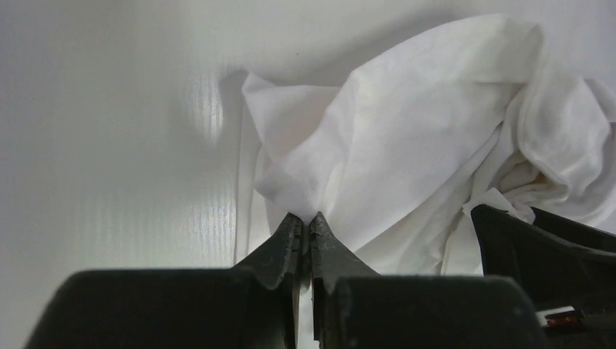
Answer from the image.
(1) Please report the distance between the lens and the white cloth near [407, 131]. Give it in m. A rough figure will do. Number only.
Solution: 0.21
(2) Point [139, 113] closer than point [206, 254]? (yes/no)
Solution: Yes
(3) Compute the depth of point [119, 71] in camera coordinates. Give it in m. A rough figure will do. Number only.
Solution: 0.14
(4) Can you measure point [337, 124] to the white cloth near [407, 131]? Give it in m. A rough figure will do. Number only.
Solution: 0.06
(5) Is point [337, 124] in excess of 0.1 m from the lens? (yes/no)
Solution: Yes
(6) Distance of point [321, 79] from the lens? Give it in m. A rough figure will do. Number only.
Solution: 0.18
(7) Range to point [524, 197]? Give it in m. A rough figure will do. Number only.
Solution: 0.24
(8) depth from camera for point [499, 238]
Give it in m. A rough figure will do. Number only.
Solution: 0.21
